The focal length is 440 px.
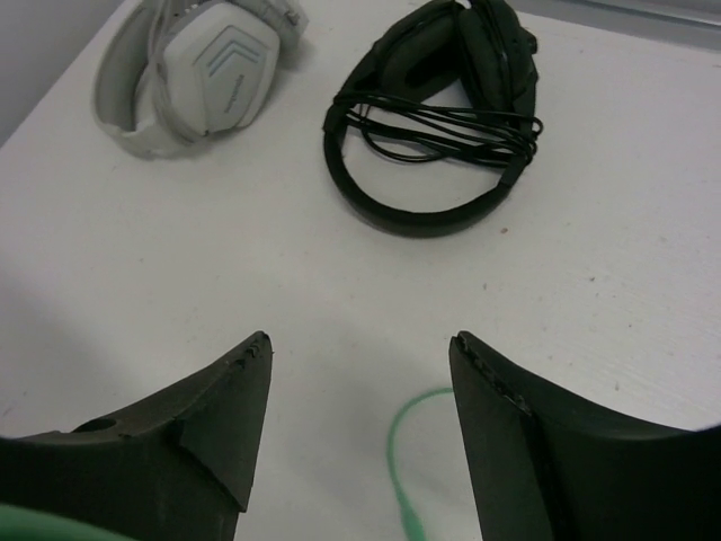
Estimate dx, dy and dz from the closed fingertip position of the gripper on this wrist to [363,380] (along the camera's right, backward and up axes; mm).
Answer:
(0, -171, -54)

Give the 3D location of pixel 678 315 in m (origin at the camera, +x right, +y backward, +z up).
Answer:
(0.204, -0.285, -0.027)

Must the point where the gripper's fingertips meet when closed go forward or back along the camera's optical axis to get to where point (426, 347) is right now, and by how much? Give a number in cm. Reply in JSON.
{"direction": "forward", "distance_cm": 16.9}

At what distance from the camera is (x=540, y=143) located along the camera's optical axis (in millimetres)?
352

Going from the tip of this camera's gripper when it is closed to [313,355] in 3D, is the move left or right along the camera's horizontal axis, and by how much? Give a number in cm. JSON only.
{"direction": "left", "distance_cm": 3.7}

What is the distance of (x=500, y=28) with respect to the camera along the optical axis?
305mm

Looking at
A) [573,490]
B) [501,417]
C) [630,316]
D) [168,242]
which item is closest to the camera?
[573,490]

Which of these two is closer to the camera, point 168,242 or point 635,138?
point 635,138

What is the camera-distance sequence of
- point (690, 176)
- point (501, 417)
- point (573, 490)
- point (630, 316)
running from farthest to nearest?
point (690, 176) > point (630, 316) > point (501, 417) > point (573, 490)

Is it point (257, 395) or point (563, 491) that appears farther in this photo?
point (257, 395)

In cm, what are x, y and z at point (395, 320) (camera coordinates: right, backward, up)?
(2.2, -33.0, -3.5)

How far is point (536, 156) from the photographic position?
1.144ft

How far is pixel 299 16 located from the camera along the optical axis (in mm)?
380

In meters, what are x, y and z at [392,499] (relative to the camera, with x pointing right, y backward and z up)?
(0.017, -0.287, -0.148)

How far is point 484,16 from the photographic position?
1.018 ft

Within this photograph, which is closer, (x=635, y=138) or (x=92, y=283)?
(x=635, y=138)

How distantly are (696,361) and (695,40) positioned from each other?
0.262 meters

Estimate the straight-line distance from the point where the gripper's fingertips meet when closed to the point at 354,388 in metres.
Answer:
0.181

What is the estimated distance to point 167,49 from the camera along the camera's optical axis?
359mm

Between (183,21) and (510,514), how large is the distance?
41.6 centimetres

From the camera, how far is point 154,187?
436 mm

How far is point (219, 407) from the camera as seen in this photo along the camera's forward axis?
0.315 ft

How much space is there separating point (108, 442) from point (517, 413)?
0.070m

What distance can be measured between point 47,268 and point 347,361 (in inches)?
12.84

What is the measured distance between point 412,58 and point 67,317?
380 mm

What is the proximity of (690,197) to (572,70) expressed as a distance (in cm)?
14.2

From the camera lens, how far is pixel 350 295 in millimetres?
346
